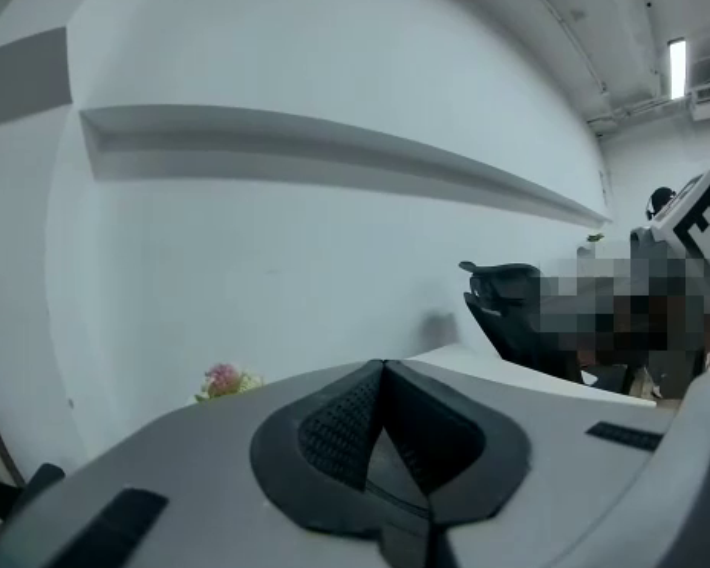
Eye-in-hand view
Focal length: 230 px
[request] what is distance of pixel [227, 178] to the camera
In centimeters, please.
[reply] Approx. 62.3 centimeters.
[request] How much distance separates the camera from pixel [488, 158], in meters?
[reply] Approx. 0.870 meters.
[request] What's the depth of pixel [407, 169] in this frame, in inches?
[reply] Approx. 34.1 inches.
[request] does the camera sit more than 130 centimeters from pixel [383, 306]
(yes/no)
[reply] No.
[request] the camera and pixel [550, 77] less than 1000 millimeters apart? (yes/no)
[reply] No.
